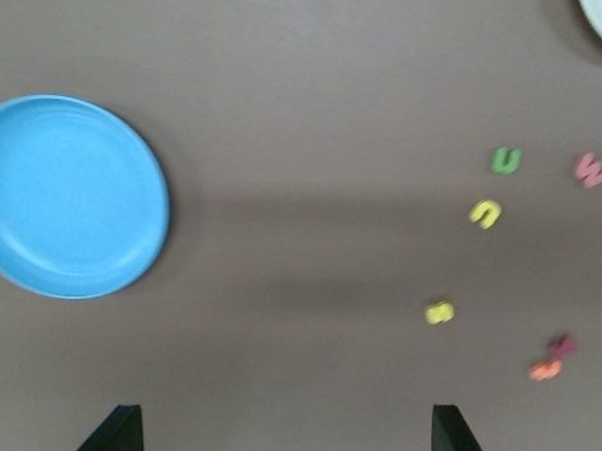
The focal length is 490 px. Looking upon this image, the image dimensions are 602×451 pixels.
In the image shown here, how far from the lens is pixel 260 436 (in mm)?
565

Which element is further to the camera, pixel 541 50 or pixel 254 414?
pixel 254 414

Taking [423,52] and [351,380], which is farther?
[351,380]

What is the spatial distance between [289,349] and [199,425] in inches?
5.55

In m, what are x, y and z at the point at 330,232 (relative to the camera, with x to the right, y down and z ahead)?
(0.030, 0.007, 0.502)

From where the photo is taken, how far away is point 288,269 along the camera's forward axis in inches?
20.16

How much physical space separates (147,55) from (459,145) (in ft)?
1.012

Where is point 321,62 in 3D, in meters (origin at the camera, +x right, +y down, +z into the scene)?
(0.019, -0.152, 0.459)

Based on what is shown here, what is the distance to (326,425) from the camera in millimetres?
561

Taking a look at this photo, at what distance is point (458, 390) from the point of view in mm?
550

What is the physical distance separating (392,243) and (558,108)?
210mm

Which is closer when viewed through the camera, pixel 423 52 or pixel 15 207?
pixel 423 52

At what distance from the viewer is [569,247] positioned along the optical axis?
19.94 inches

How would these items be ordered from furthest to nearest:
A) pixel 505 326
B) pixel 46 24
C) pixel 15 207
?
pixel 505 326, pixel 15 207, pixel 46 24

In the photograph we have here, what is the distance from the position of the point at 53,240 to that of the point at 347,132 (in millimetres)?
310

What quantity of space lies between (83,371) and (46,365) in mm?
39

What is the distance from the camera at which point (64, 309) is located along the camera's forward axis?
523 millimetres

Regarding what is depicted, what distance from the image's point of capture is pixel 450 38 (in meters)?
0.454

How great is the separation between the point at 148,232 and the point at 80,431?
10.26 inches

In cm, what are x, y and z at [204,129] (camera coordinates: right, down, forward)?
(-9.2, -9.2, 47.6)

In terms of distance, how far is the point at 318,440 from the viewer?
567 millimetres

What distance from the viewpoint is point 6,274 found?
489mm

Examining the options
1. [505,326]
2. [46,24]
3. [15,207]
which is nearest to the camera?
[46,24]
